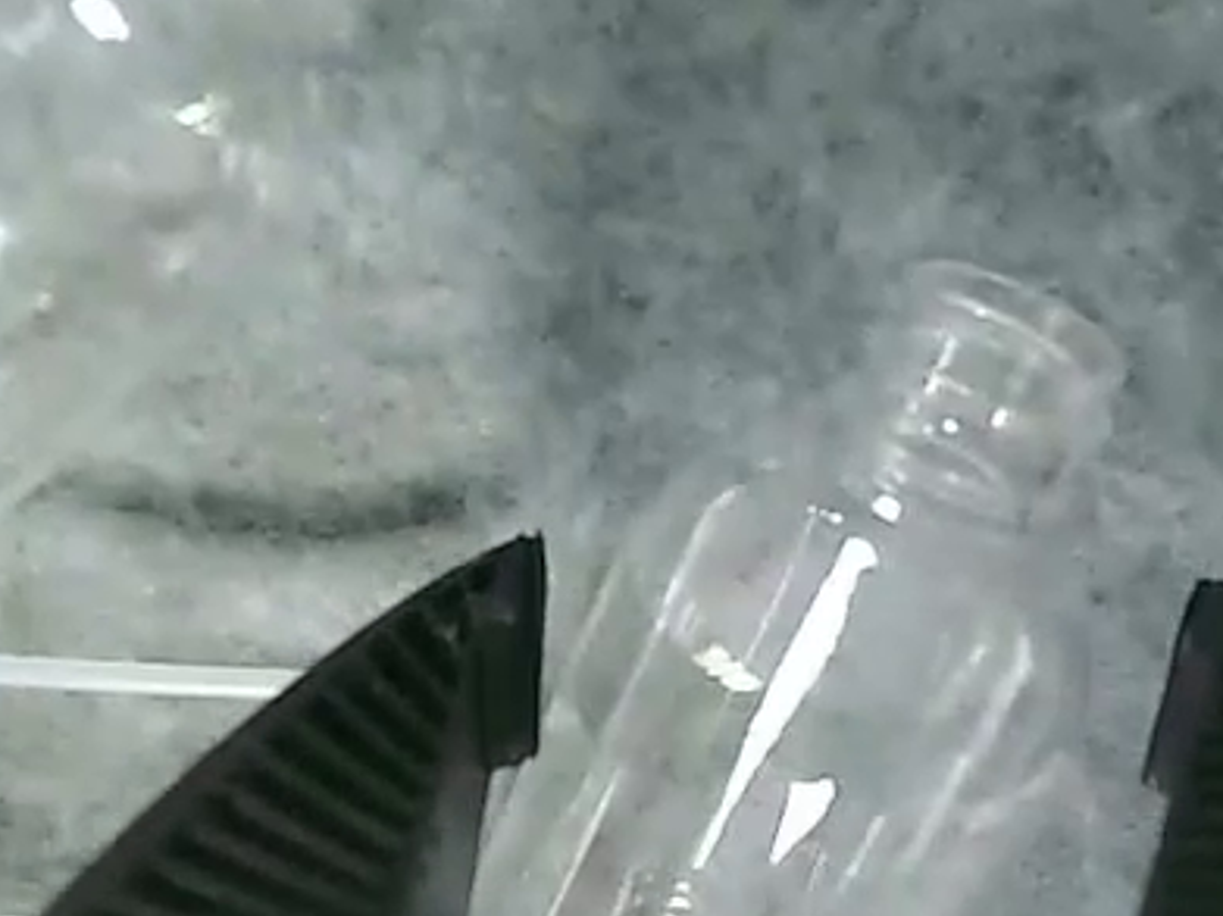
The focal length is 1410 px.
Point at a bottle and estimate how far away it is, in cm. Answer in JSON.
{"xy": [824, 686], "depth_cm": 14.2}
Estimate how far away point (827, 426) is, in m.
0.136
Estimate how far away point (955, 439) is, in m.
0.136
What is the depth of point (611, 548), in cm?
14.2
